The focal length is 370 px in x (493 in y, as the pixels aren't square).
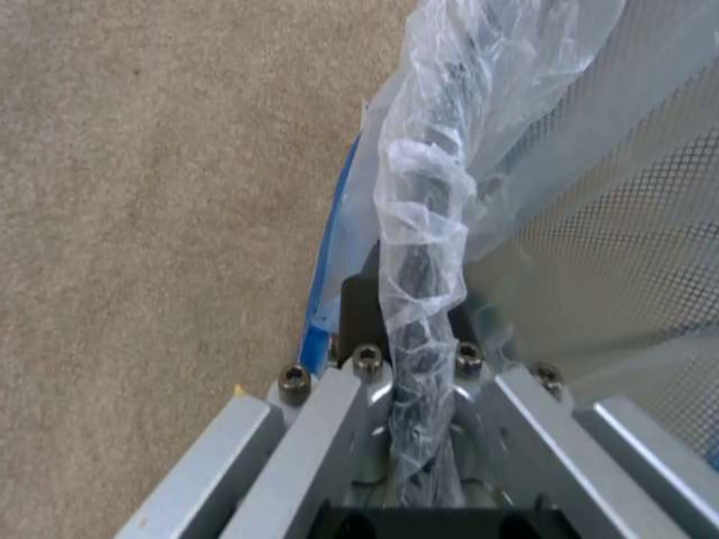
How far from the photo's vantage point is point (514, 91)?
11.6cm

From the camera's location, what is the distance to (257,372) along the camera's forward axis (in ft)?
0.972

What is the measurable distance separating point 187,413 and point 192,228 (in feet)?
0.363

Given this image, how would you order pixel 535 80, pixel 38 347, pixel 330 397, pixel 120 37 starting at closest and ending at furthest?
pixel 330 397
pixel 535 80
pixel 38 347
pixel 120 37

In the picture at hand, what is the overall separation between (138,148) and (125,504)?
20.5cm

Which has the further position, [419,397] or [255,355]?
[255,355]

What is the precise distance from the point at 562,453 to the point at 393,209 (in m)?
0.059

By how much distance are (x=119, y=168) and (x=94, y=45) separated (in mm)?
83

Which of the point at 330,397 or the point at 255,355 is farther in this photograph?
the point at 255,355

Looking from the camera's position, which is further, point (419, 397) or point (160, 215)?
point (160, 215)

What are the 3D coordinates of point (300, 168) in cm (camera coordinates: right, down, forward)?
(-5.5, -7.2, 33.1)

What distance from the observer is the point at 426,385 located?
0.330 feet

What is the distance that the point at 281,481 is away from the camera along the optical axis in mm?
65

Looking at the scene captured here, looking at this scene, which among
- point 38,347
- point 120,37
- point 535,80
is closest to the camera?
point 535,80

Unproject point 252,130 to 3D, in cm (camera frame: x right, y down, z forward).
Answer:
(-9.7, -9.6, 32.4)

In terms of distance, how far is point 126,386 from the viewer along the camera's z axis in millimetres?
269

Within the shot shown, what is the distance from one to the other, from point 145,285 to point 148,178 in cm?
6.7

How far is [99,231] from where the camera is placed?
0.279 metres

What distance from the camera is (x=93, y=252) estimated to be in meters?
0.275

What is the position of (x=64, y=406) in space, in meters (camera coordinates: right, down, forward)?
(-0.213, 0.071, 0.256)

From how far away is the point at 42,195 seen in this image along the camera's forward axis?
0.271 metres

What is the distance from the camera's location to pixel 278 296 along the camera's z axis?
309 millimetres

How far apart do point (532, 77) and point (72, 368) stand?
0.318 meters
